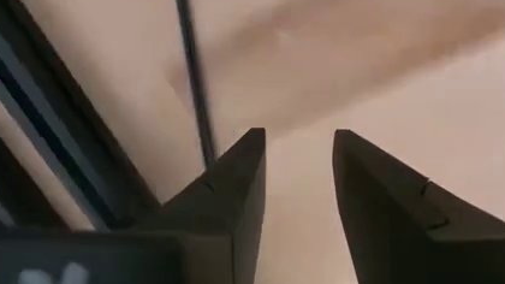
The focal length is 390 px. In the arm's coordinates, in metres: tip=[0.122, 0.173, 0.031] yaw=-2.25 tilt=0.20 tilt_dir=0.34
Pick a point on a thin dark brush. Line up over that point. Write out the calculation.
Thin dark brush: pixel (192, 67)
Going straight down, the gripper lands at: (315, 125)
Offset right in the image ≈ -0.047 m
Offset up in the image ≈ 0.022 m
Image right, in the arm's axes = (cos(yaw), sin(yaw)) = (cos(-2.25), sin(-2.25)) = (-0.628, -0.778)
Image up, in the arm's axes = (-sin(yaw), cos(yaw)) = (0.778, -0.628)
Move = offset right · image right + offset up · image up = -0.047 · (-0.628, -0.778) + 0.022 · (0.778, -0.628) = (0.047, 0.023) m
Goal = tip + move = (0.122, 0.173) + (0.047, 0.023) = (0.169, 0.196) m
Distance to move = √(0.047² + 0.023²) = 0.052 m
Lined up to begin with (within 0.02 m)? 0.052 ≥ 0.02, so no
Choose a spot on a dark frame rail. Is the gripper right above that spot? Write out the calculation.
Dark frame rail: pixel (0, 92)
Going straight down, the gripper lands at: (315, 125)
Offset right in the image ≈ -0.117 m
Offset up in the image ≈ 0.013 m
Image right, in the arm's axes = (cos(yaw), sin(yaw)) = (cos(-2.25), sin(-2.25)) = (-0.628, -0.778)
Image up, in the arm's axes = (-sin(yaw), cos(yaw)) = (0.778, -0.628)
Move = offset right · image right + offset up · image up = -0.117 · (-0.628, -0.778) + 0.013 · (0.778, -0.628) = (0.084, 0.083) m
Goal = tip + move = (0.122, 0.173) + (0.084, 0.083) = (0.206, 0.256) m
Distance to move = √(0.084² + 0.083²) = 0.118 m
Lined up (within 0.02 m)? 0.118 ≥ 0.02, so no
